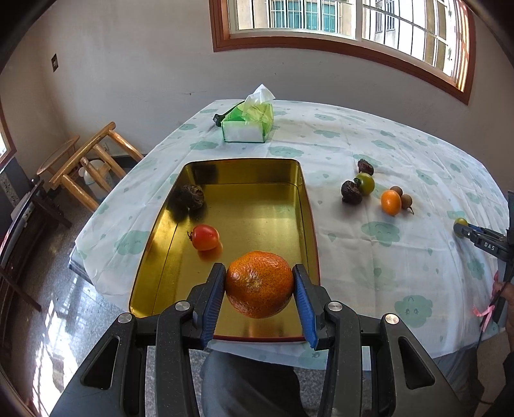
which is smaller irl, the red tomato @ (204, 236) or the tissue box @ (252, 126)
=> The red tomato.
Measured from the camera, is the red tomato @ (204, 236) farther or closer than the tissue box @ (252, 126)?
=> Closer.
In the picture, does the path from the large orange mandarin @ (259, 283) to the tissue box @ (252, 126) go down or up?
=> Up.
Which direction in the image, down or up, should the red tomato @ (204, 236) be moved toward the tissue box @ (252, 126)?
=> Up.
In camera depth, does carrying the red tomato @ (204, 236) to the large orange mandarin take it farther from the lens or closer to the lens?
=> Closer.
